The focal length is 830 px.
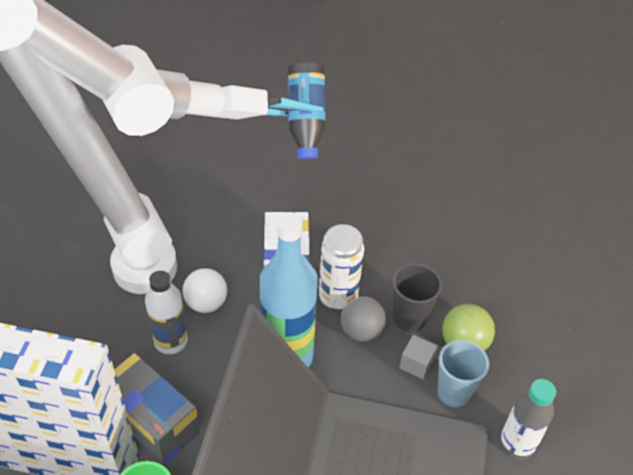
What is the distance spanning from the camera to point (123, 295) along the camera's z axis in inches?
51.09

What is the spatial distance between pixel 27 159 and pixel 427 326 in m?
0.771

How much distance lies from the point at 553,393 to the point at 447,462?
0.182m

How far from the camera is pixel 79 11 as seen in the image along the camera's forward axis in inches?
69.64

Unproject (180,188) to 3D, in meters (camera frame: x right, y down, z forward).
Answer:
(-0.239, -0.086, 1.448)

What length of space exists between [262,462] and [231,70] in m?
0.890

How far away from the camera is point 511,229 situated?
1415 millimetres

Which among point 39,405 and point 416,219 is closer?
point 39,405

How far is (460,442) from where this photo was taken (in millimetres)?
1146

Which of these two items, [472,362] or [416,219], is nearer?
[472,362]

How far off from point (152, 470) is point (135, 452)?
0.095m

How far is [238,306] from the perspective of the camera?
4.240 feet

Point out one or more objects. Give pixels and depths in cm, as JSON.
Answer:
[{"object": "cup", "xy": [415, 289], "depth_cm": 127.3}, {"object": "bottle", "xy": [309, 94], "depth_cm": 122.7}, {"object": "ball", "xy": [205, 290], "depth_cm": 123.5}]

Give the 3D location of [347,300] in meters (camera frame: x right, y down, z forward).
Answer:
(0.048, 0.096, 1.274)

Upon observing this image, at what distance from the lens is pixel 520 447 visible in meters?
1.119

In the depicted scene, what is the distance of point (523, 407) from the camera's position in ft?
3.502

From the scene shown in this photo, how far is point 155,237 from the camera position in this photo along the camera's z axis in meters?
1.223
